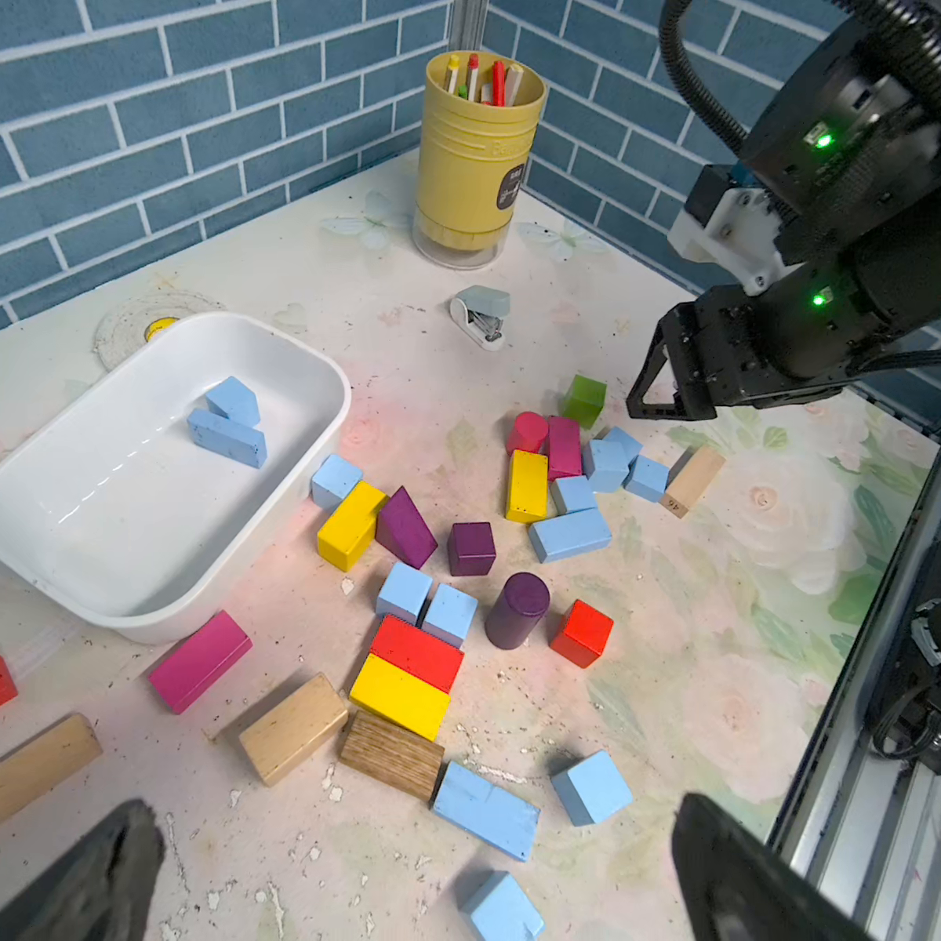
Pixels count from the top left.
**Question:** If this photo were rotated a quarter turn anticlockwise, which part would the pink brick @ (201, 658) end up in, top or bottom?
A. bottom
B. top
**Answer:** A. bottom

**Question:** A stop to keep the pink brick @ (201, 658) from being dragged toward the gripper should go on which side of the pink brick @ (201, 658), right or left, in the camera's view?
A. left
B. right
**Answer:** B. right

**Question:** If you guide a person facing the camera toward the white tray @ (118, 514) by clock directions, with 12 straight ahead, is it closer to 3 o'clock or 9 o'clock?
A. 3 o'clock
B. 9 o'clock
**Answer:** A. 3 o'clock

